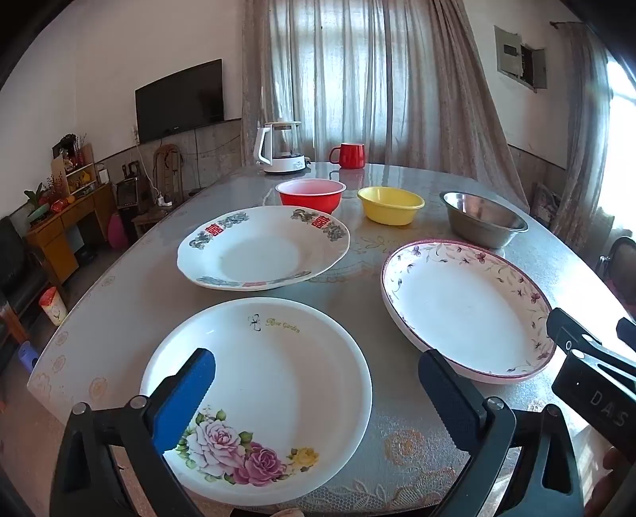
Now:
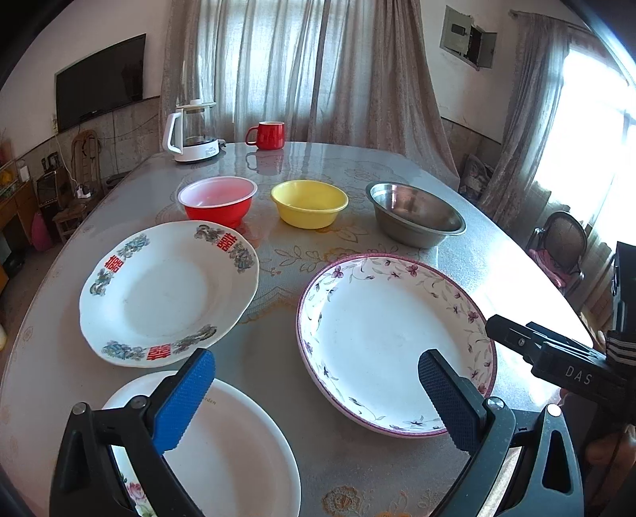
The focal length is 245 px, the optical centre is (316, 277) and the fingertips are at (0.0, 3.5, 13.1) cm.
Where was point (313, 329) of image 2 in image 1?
[394, 289]
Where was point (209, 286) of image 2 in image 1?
[302, 255]
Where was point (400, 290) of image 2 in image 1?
[470, 274]
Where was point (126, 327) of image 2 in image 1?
[220, 273]
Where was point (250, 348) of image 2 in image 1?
[337, 299]
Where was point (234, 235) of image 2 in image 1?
[327, 217]
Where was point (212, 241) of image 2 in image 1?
[307, 222]
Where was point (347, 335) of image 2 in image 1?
[424, 299]
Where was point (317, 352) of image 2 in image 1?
[398, 305]
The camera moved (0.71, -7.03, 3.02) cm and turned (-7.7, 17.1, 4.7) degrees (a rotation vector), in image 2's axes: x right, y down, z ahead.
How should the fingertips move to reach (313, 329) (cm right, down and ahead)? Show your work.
Same point in image 1: (394, 289)
Lens distortion: small
With the camera's turn undone = (394, 289) rotated by (7.7, -17.1, -4.7) degrees = (318, 253)
Disparity in y = 253 − 329 = -76 px
Pixels from centre = 253 − 277 = -24 px
Depth = (focal length × move down − pixels from centre × move ahead) / disparity = (245 × (-7.03) − (-24) × 3.02) / (-76) = (-1722.35 − (-72.48)) / (-76) = -1649.87 / (-76) = 21.7 cm
Right of the camera = (x − centre x) × depth / focal length = (313 − 316) × 21.7 / 245 = -0.3 cm
Down from the camera = (y − centre y) × depth / focal length = (329 − 277) × 21.7 / 245 = 4.6 cm
Offset = (right, down, depth) − fingertips = (-0.3, 4.6, 21.7) − (0.0, 3.5, 13.1) = (-0.3, 1.1, 8.6) cm
Between the fingers? no
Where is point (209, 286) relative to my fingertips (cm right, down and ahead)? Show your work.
Same point in image 1: (302, 255)
Lens distortion: small
With the camera's turn undone = (302, 255) rotated by (7.7, -17.1, -4.7) degrees = (220, 223)
Disparity in y = 223 − 286 = -63 px
Pixels from centre = 223 − 277 = -54 px
Depth = (focal length × move down − pixels from centre × move ahead) / disparity = (245 × (-7.03) − (-54) × 3.02) / (-63) = (-1722.35 − (-163.08)) / (-63) = -1559.27 / (-63) = 24.8 cm
Right of the camera ≈ -11.6 cm
Down from the camera ≈ 1.0 cm
Offset = (right, down, depth) − fingertips = (-11.6, 1.0, 24.8) − (0.0, 3.5, 13.1) = (-11.6, -2.5, 11.7) cm
Between the fingers? no
